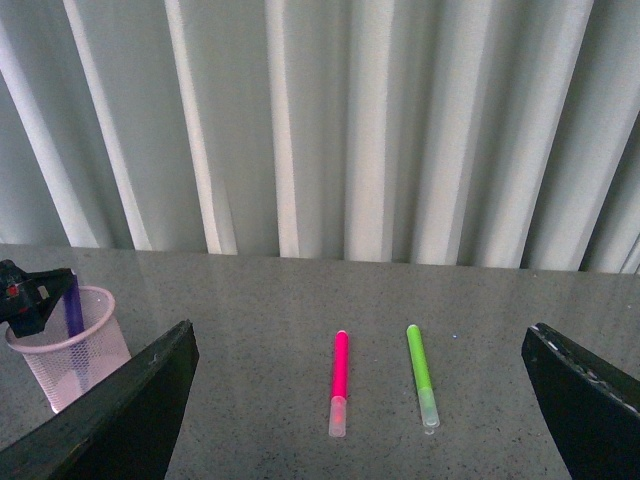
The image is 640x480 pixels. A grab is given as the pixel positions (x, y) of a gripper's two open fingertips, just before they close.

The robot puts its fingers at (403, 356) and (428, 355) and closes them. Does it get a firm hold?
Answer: Yes

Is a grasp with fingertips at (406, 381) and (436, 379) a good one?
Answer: Yes

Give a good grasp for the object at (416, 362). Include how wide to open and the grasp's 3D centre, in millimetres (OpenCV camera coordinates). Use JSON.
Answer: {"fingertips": [[403, 372], [435, 372]], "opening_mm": 36, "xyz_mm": [109, 140, 437]}

